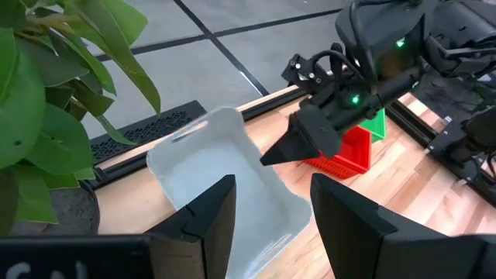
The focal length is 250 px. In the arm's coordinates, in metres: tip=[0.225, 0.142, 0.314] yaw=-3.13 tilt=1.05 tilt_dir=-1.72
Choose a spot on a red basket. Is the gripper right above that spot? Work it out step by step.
Red basket: at (349, 163)
Where the gripper would land: below the image
Gap right in the image ≈ 0.259 m
Gap up in the image ≈ 0.222 m
Image right, in the arm's axes = (cos(yaw), sin(yaw)) = (cos(-3.13), sin(-3.13)) = (-1.000, -0.012)
Image up, in the arm's axes = (-sin(yaw), cos(yaw)) = (0.012, -1.000)
Move = gap right · image right + gap up · image up = 0.259 · (-1.000, -0.012) + 0.222 · (0.012, -1.000) = (-0.256, -0.225) m
New position = tip + move = (0.225, 0.142) + (-0.256, -0.225) = (-0.031, -0.083) m
Length of the move = √((-0.256)² + (-0.225)²) = 0.341 m
Lined up (within 0.02 m)? 0.341 ≥ 0.02, so no
